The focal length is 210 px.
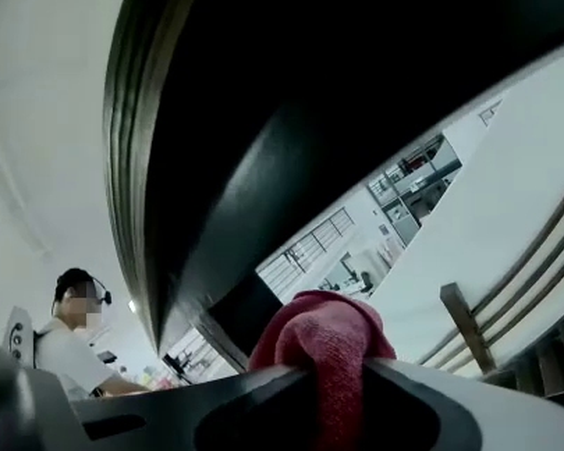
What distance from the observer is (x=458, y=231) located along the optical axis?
1216 millimetres

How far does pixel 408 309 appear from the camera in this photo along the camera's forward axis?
1713mm

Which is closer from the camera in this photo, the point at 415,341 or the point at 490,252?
the point at 490,252

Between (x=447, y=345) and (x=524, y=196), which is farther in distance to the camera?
(x=447, y=345)

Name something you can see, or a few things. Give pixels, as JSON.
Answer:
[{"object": "cloth", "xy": [319, 354]}]

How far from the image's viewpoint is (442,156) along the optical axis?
221.68 inches

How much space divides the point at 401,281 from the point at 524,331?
1279mm

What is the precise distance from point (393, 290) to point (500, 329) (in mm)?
1117

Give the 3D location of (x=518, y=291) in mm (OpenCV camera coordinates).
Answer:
(1797, 471, 923)

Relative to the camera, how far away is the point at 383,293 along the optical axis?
1.859 meters

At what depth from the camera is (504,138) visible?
83.0 cm

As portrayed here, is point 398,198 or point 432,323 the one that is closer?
point 432,323

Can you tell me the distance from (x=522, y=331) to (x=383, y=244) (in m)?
7.317

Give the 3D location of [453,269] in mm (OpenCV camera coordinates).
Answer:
(1367, 332, 1313)

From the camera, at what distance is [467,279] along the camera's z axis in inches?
48.87

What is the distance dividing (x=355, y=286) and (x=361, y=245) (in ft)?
6.380

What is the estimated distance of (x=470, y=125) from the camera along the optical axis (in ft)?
15.128

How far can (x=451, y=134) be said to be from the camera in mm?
5115
